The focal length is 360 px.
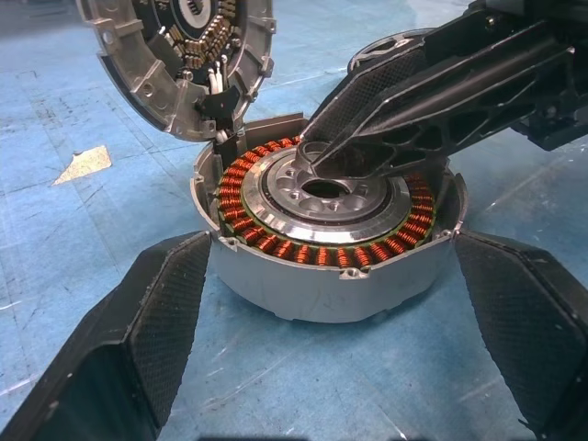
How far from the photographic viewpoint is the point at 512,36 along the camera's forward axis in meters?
0.09

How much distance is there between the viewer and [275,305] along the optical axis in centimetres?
11.1

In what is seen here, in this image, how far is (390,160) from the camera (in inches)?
4.39

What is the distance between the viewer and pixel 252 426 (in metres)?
0.09

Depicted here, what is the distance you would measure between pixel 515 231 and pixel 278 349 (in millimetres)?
111

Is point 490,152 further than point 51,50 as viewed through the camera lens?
No

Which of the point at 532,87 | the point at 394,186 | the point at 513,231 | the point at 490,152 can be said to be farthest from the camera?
the point at 490,152

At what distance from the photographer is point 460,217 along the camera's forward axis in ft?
0.35

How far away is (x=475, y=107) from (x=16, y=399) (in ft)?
0.47

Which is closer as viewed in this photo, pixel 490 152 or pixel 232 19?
pixel 232 19

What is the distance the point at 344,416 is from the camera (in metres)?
0.10

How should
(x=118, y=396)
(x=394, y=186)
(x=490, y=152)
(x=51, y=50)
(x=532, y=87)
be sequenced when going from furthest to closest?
(x=51, y=50), (x=490, y=152), (x=394, y=186), (x=532, y=87), (x=118, y=396)

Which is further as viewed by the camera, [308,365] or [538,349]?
[308,365]

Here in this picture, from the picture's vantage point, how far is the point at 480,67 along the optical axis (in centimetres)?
9.4

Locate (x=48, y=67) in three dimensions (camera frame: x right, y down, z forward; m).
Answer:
(-0.197, -0.127, 0.288)

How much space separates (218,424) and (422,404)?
54mm

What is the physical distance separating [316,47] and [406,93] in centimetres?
26.9

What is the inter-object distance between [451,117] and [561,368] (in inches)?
2.54

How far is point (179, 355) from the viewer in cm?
8.0

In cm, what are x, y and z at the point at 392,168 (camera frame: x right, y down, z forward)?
(3.1, -1.8, 11.4)

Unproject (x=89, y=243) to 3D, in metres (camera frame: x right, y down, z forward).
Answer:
(-0.080, 0.007, 0.142)

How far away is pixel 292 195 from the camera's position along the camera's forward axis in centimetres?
12.4

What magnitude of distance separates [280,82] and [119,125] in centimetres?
11.8
